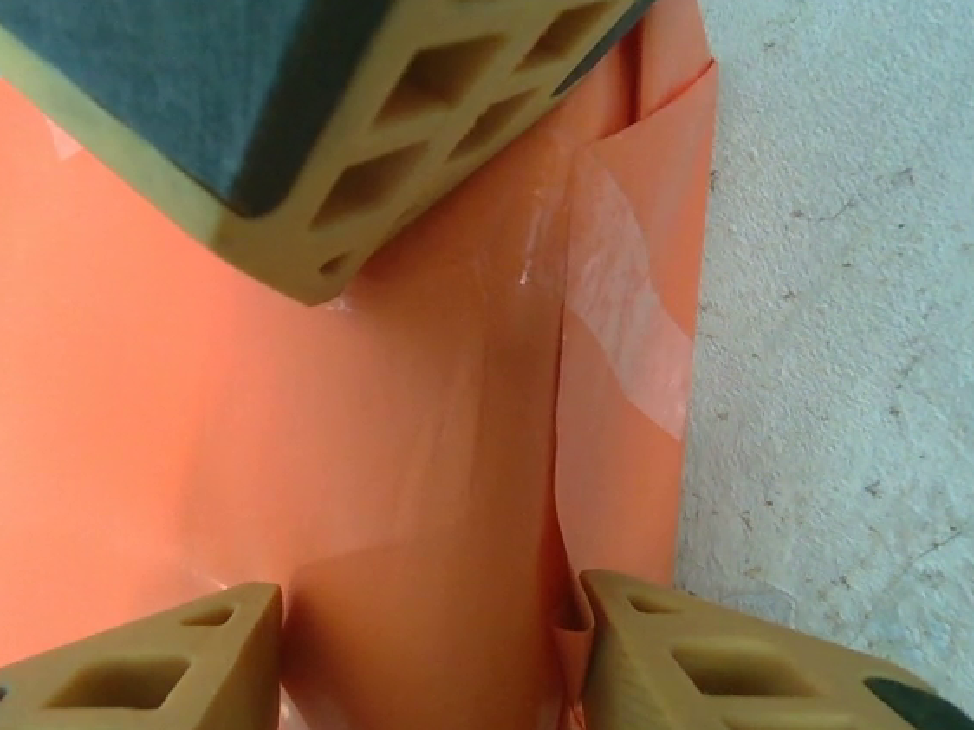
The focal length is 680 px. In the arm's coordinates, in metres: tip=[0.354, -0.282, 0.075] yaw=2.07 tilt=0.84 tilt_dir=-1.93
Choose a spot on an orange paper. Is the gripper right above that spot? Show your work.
Orange paper: at (122, 432)
Spot straight below the gripper: (426, 604)
Offset right in the image ≈ -0.056 m
Offset up in the image ≈ 0.024 m
Image right, in the arm's axes = (cos(yaw), sin(yaw)) = (cos(2.07), sin(2.07)) = (-0.479, 0.878)
Image up, in the arm's axes = (-sin(yaw), cos(yaw)) = (-0.878, -0.479)
Move = offset right × image right + offset up × image up = -0.056 × (-0.479, 0.878) + 0.024 × (-0.878, -0.479) = (0.006, -0.061) m
Goal = tip + move = (0.354, -0.282) + (0.006, -0.061) = (0.360, -0.343) m
Distance to move = √(0.006² + (-0.061)²) = 0.061 m
Lined up (within 0.02 m)? 0.061 ≥ 0.02, so no
